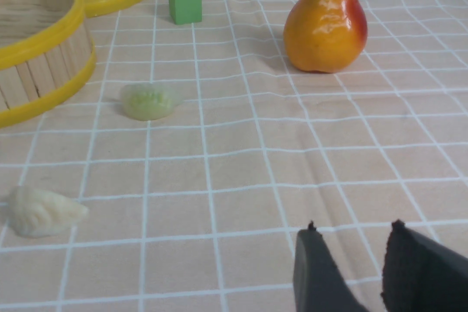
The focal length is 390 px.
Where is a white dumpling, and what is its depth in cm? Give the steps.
Pixel: (40, 211)
Edge pixels: (6, 206), (76, 223)
Span in pixels = √((76 - 6)² + (223 - 206)²) = 72 px
Physical span ≈ 4.9 cm
Distance from the camera = focal length × physical span / span in pixels = 390 × 4.9 / 72 = 26.5 cm
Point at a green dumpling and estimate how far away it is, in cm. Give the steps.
Pixel: (148, 101)
Edge pixels: (120, 103), (180, 101)
Span in pixels = √((180 - 120)² + (103 - 101)²) = 60 px
Physical span ≈ 5.7 cm
Distance from the camera = focal length × physical span / span in pixels = 390 × 5.7 / 60 = 37.0 cm
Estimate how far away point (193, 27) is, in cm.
49.6
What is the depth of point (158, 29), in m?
0.49
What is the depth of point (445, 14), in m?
0.51
